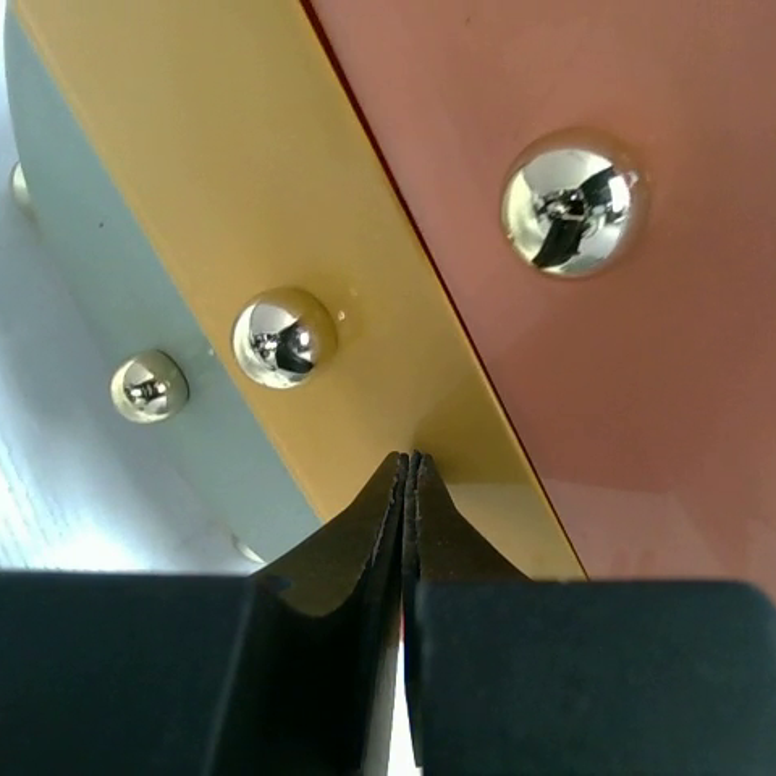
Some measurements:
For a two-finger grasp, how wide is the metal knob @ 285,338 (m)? 0.022m.
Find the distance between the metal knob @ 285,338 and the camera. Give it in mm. 133mm.
